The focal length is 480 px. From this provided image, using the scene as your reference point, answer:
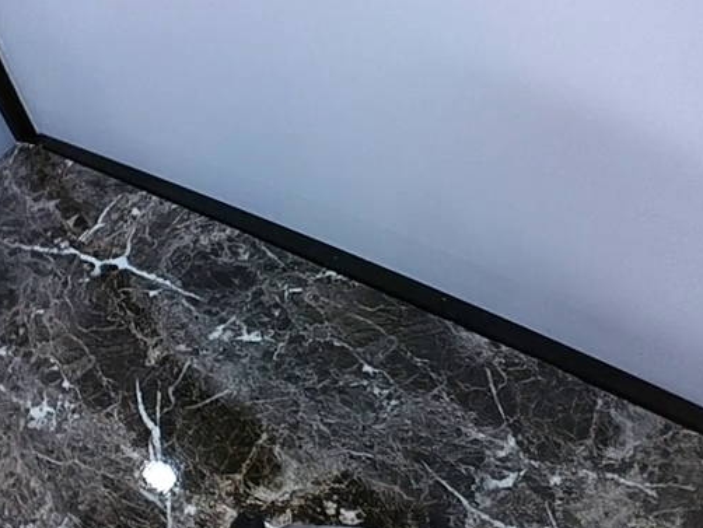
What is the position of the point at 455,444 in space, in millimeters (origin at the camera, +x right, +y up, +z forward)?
(73, -125, 312)

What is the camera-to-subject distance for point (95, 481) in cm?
29.2

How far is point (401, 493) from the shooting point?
0.291 metres

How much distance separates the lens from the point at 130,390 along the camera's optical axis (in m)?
0.340

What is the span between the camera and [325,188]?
1.303 ft

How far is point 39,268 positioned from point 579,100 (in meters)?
0.490

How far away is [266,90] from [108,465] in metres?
0.306

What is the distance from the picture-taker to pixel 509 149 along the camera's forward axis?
28.1 cm

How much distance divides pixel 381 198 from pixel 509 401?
0.182 meters

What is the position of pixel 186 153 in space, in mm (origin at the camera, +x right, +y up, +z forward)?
(-166, 114, 460)

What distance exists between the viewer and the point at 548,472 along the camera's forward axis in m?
0.294

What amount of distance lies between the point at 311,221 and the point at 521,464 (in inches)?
10.76

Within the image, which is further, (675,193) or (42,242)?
(42,242)

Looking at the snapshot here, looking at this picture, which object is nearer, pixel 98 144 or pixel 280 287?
pixel 280 287

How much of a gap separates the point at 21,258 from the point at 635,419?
599 millimetres

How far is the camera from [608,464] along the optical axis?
0.964 feet

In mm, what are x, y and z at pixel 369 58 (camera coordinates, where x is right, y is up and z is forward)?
(12, 130, 285)

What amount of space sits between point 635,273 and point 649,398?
0.406ft

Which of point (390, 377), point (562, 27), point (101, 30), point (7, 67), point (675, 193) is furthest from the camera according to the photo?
point (7, 67)

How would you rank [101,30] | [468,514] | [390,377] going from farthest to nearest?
[101,30] → [390,377] → [468,514]

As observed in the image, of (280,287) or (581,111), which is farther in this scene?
(280,287)

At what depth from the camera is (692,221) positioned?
24.0cm

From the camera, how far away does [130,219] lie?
0.456 meters
